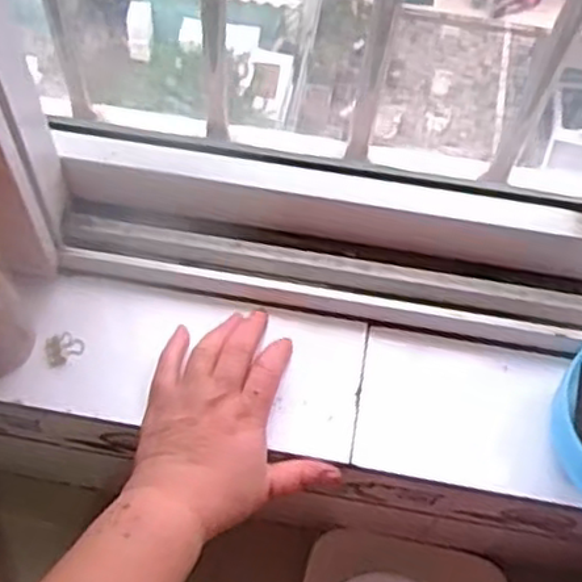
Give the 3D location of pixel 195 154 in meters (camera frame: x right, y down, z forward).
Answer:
(-0.070, -0.099, 0.603)

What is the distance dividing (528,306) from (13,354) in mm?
371

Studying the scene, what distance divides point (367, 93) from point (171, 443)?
302mm

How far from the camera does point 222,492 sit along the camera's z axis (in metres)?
0.513

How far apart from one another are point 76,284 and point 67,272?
11mm

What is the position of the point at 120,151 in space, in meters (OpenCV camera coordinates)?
(-0.120, -0.097, 0.574)

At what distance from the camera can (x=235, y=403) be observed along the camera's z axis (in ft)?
1.789

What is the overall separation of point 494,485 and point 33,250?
357 millimetres

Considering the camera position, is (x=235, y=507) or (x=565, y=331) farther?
(x=565, y=331)

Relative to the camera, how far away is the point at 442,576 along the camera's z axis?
703mm

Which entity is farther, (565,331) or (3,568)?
(3,568)

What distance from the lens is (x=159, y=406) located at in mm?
551

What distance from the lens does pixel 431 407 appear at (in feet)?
1.937

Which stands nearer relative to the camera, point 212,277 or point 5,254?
point 5,254

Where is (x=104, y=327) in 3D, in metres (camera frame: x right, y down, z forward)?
(-0.137, 0.027, 0.598)

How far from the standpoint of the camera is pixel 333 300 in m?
0.623

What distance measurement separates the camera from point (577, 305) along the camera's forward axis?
0.611 meters

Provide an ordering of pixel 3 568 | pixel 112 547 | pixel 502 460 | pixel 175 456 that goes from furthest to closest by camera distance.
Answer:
pixel 3 568
pixel 502 460
pixel 175 456
pixel 112 547

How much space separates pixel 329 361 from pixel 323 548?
0.204 m

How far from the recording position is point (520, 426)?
0.579 meters

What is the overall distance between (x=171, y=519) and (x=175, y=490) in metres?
0.020

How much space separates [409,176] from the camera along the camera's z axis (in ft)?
2.338

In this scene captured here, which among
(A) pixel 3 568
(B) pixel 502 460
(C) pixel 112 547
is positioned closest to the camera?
(C) pixel 112 547
